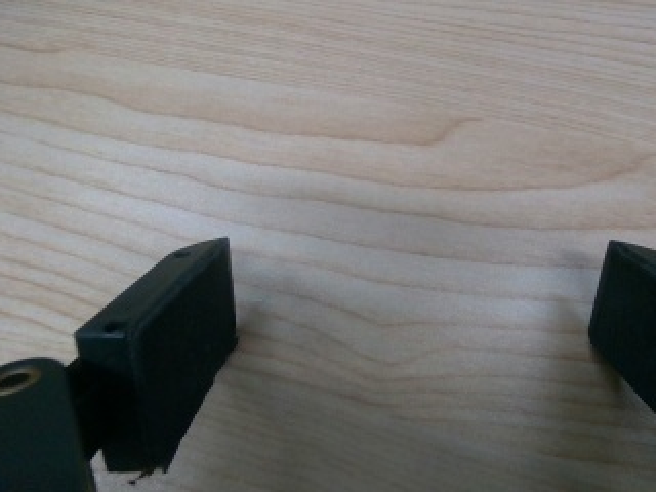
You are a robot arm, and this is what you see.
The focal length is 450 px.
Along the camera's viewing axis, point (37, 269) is 5 in out.
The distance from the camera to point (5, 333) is 4 in.
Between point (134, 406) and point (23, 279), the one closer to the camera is point (134, 406).
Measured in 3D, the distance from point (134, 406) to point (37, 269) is 3 in.
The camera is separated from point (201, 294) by 3 in.
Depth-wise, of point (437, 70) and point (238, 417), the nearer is point (238, 417).
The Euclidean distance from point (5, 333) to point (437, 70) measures 5 in.
